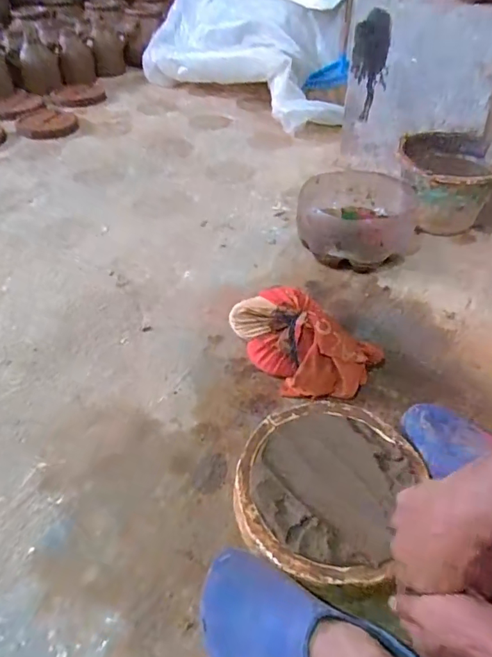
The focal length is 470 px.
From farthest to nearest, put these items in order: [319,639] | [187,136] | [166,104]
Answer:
1. [166,104]
2. [187,136]
3. [319,639]

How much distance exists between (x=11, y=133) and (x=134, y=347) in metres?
1.12

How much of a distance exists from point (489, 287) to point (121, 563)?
2.650ft

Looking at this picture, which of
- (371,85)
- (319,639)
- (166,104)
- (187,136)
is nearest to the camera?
(319,639)

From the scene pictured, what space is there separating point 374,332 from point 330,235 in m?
0.22

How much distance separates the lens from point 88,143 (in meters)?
1.48

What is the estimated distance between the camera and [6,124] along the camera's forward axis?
1556 millimetres

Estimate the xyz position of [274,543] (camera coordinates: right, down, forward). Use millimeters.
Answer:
(32, 239, 522)

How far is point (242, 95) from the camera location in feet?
5.38

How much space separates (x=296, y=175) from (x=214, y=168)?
23.6cm

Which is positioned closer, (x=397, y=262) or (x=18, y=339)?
(x=18, y=339)

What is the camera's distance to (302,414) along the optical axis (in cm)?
64.5

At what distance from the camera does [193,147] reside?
1.38 m

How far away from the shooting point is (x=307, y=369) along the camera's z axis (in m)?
0.69

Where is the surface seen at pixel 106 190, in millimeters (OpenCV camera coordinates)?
(-371, -368, 1247)

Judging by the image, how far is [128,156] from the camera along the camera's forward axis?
1386 millimetres

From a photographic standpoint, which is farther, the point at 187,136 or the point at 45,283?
the point at 187,136

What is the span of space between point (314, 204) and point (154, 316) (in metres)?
0.49

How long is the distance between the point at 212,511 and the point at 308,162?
1.09 metres

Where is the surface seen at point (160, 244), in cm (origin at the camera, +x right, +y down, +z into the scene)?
(-19.5, -19.2, 106.4)

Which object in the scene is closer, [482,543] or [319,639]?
[482,543]

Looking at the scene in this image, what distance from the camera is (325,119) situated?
1442 mm

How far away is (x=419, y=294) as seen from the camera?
907 millimetres
